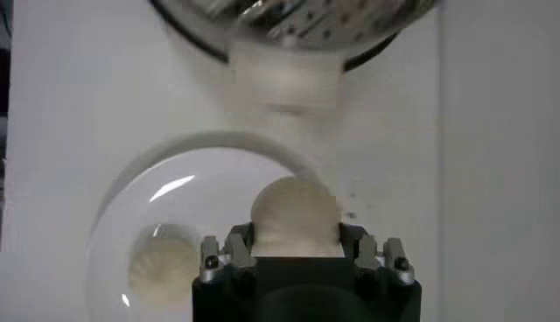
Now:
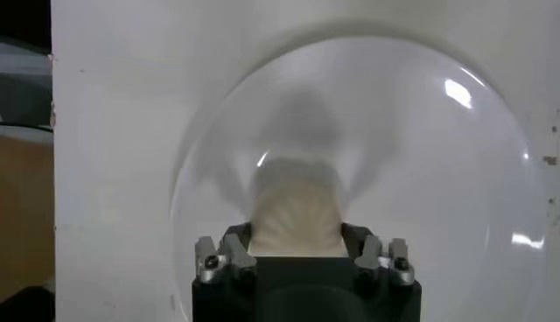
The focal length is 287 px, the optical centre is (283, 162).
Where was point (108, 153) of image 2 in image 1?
[41, 227]
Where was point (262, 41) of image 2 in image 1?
[145, 158]
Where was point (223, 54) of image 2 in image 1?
[121, 166]
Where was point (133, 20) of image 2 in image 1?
[64, 147]
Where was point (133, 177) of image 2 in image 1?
[57, 241]
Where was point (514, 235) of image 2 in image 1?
hidden
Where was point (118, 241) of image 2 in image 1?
[43, 284]
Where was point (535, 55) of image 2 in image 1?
[310, 163]
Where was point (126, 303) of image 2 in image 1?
out of view
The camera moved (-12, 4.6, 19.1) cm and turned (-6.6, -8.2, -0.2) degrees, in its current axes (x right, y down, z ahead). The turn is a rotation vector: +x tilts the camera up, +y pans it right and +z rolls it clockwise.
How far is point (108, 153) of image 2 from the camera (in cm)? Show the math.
Match in image 1: (41, 227)
Lens distortion: small
Corrected for the turn = (41, 227) rotated by (6.6, 8.2, 0.2) degrees = (107, 188)
Shift in y = 188 − 153 = 35 px
Pixels from centre = 188 − 162 = 26 px
Depth = (focal length × move down − pixels from centre × move ahead) ÷ shift = (287 × 4.6 − 26 × 19.1) ÷ 35 = (1320.2 − 496.6) ÷ 35 = 823.6 ÷ 35 = 23.5 cm
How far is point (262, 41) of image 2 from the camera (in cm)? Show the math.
Match in image 1: (145, 158)
Lens distortion: small
Corrected for the turn = (145, 158) rotated by (6.6, 8.2, 0.2) degrees = (192, 125)
Shift in y = 125 − 41 = 84 px
Pixels from centre = 125 − 162 = -37 px
Depth = (focal length × move down − pixels from centre × move ahead) ÷ shift = (287 × 4.6 − (-37) × 19.1) ÷ 84 = (1320.2 − (-706.7)) ÷ 84 = 2026.9 ÷ 84 = 24.1 cm
